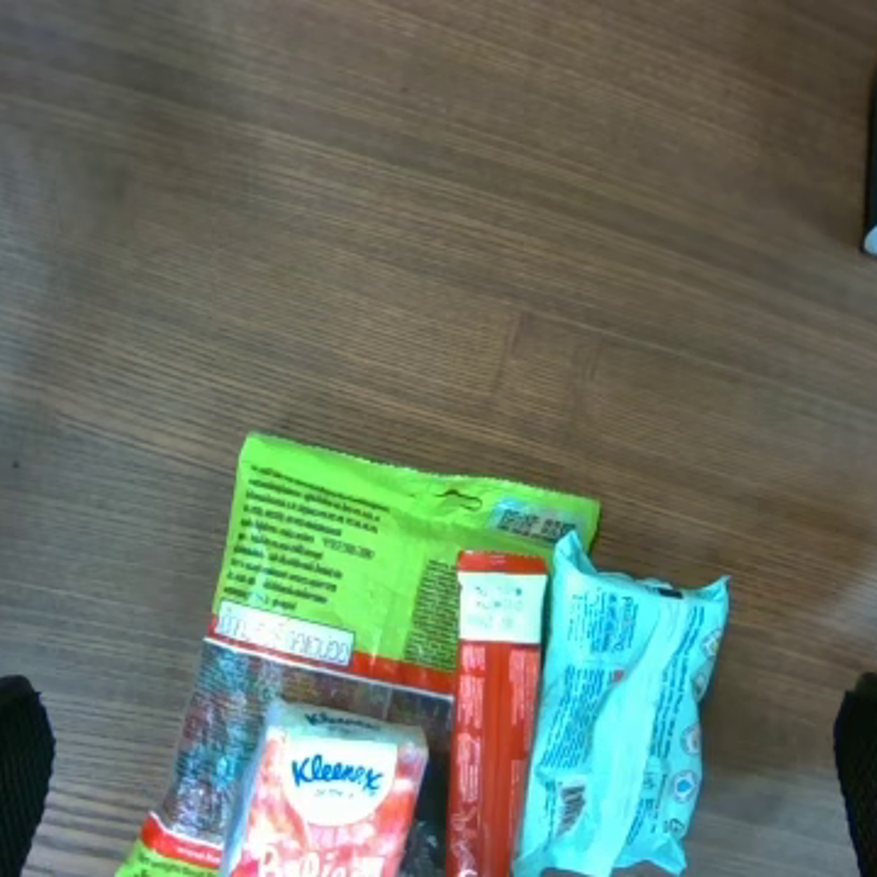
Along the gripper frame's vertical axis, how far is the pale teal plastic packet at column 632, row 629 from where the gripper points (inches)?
down 4.6 in

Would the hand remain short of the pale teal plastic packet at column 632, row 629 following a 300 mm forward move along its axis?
no

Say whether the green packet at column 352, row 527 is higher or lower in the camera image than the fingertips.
higher

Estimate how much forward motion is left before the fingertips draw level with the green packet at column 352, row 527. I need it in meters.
about 0.172 m

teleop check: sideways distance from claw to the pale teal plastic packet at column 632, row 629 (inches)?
right 2.7 in

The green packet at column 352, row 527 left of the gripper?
yes

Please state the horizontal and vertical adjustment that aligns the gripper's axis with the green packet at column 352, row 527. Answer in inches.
left 1.3 in, down 3.2 in

